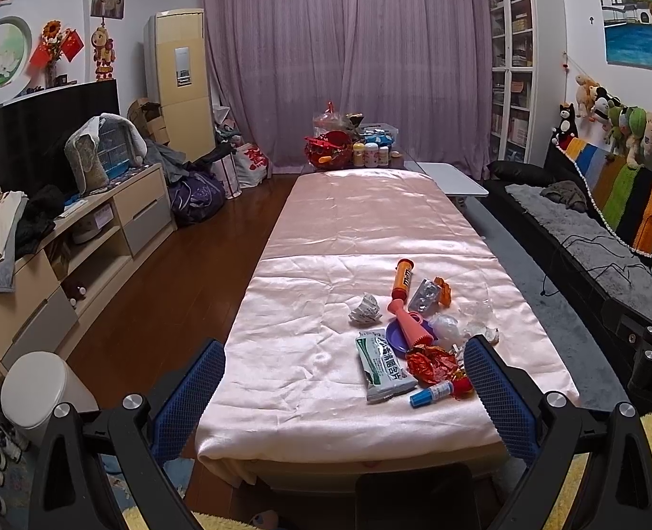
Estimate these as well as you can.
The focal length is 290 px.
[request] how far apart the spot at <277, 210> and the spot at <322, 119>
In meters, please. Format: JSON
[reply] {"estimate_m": 0.75}
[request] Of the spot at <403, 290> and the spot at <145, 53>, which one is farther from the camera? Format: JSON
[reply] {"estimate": "spot at <145, 53>"}
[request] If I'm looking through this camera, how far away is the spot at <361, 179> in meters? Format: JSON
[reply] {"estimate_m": 1.07}
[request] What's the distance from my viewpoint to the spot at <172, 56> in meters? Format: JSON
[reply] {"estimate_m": 1.59}
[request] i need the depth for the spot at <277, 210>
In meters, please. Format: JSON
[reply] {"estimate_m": 1.95}
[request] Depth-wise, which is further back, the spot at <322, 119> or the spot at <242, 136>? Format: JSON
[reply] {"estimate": "spot at <242, 136>"}
